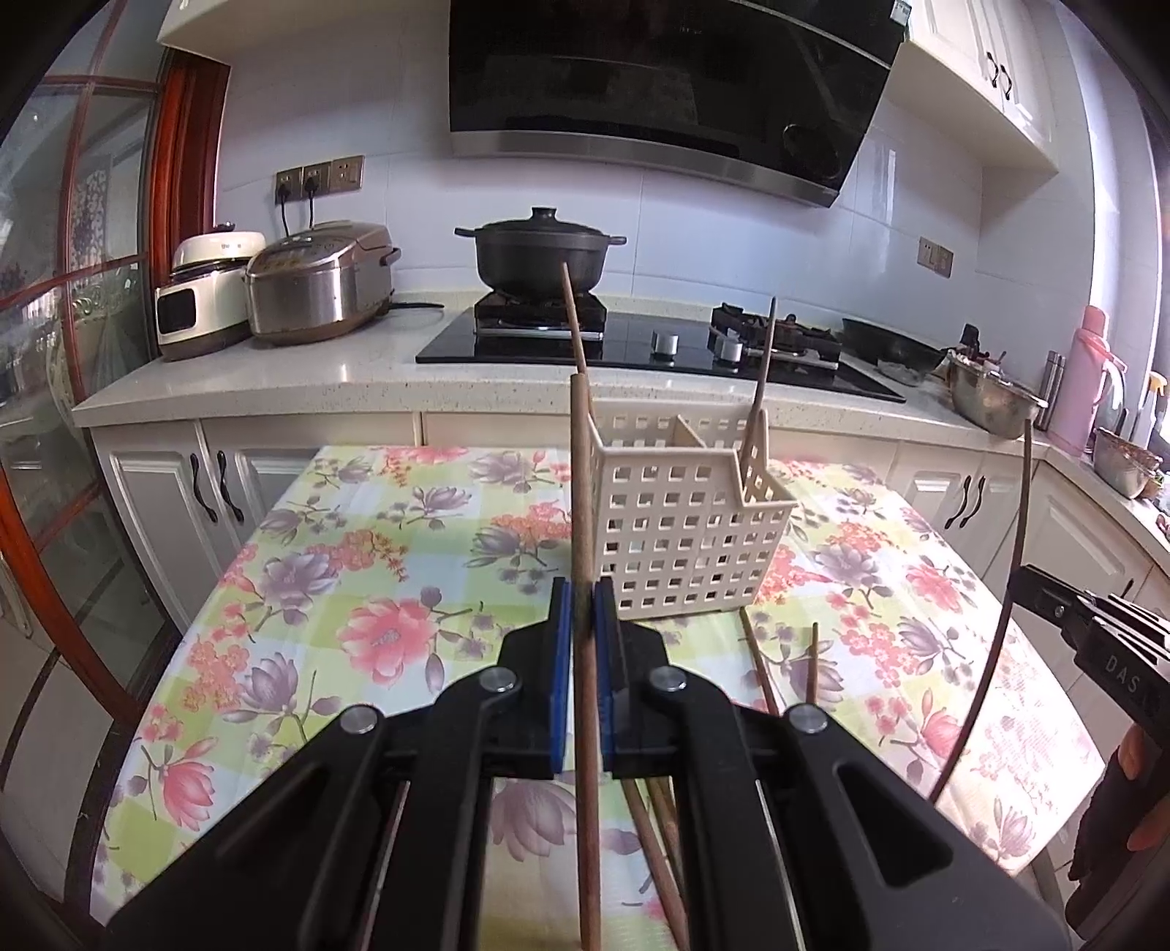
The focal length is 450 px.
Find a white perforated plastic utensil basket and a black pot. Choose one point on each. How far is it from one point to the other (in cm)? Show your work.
White perforated plastic utensil basket: pixel (688, 540), depth ≈ 29.5 cm
Black pot: pixel (518, 255), depth ≈ 64.0 cm
Gap in the image plane ≈ 42.8 cm
Depth gap = 64.0 - 29.5 = 34.5 cm
Total distance = sqrt(gap in the image plane^2 + depth gap^2) = sqrt(42.8^2 + 34.5^2) = 55.0 cm
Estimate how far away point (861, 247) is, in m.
0.973
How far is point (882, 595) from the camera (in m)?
0.363
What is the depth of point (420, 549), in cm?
38.5
